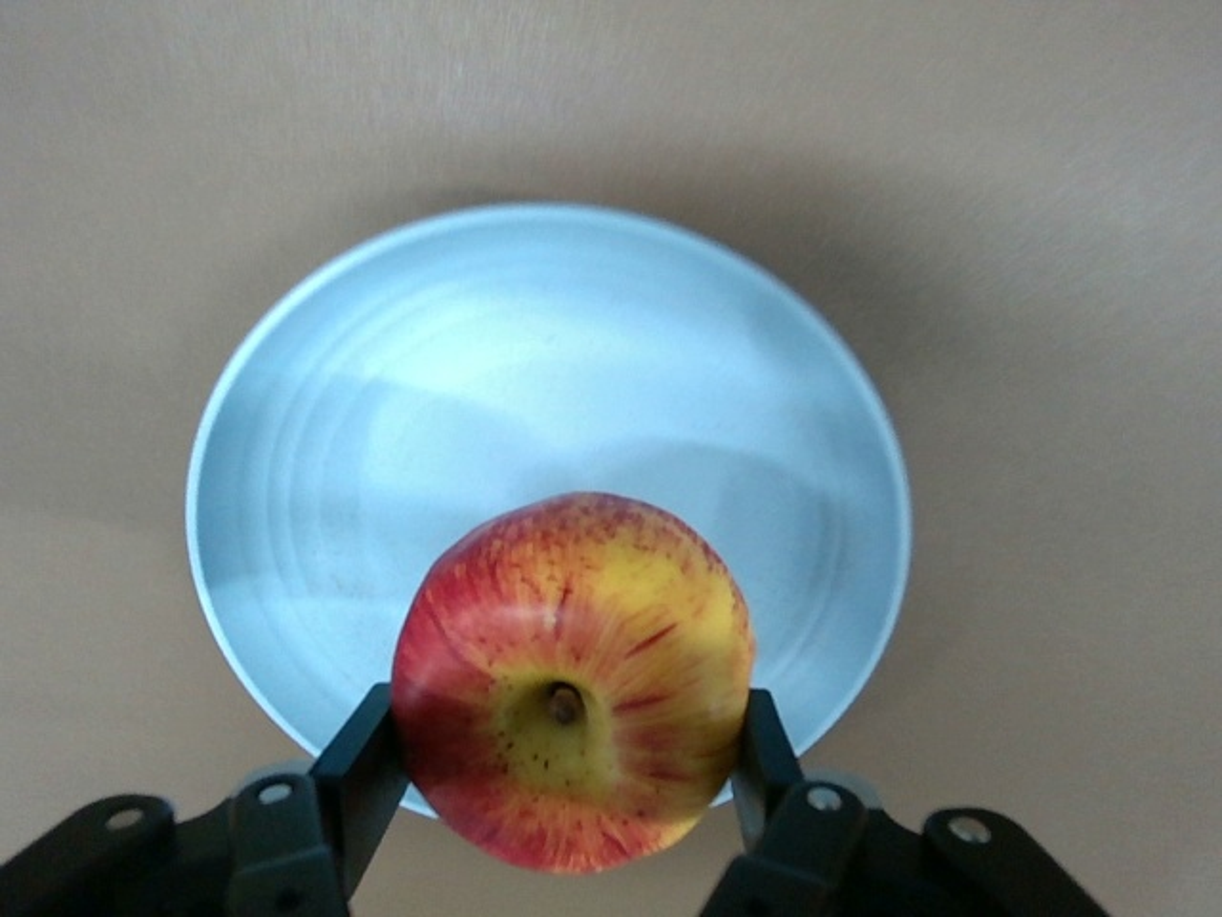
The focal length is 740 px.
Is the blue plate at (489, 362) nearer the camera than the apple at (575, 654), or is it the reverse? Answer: the apple
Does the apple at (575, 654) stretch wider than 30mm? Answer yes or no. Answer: yes
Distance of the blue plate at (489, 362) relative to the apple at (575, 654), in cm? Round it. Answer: 10cm
